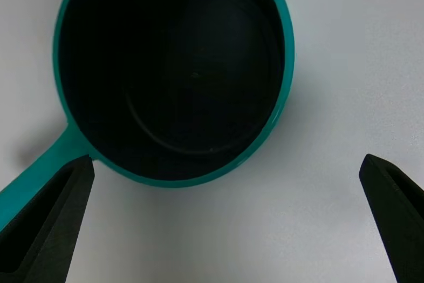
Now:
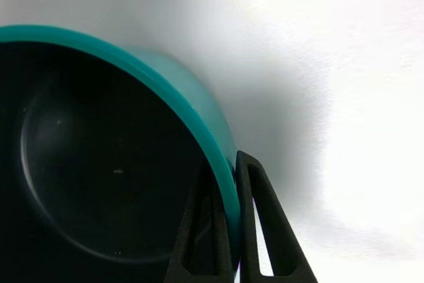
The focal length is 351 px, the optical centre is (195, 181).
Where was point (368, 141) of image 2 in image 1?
[389, 68]
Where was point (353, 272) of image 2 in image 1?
hidden
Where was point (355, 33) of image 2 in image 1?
out of view
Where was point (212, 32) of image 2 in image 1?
out of view
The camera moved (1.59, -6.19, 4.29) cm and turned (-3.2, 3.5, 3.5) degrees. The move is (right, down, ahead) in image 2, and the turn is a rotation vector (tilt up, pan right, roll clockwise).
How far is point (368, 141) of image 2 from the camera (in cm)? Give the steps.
Same point in image 1: (389, 68)
Lens distortion: small
Without the rotation = (389, 68) rotated by (3.2, -3.5, -3.5) degrees = (358, 39)
Parallax in y = 39 - 141 = -102 px
Pixels from centre = 39 - 181 = -142 px
Depth = (focal length * move down - pixels from centre * move ahead) / parallax = (351 * (-6.19) - (-142) * 4.29) / (-102) = (-2172.69 - (-609.18)) / (-102) = -1563.51 / (-102) = 15.3 cm
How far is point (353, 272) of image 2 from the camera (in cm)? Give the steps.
Same point in image 1: hidden, so can't triangulate
Estimated depth ≈ 16.7 cm
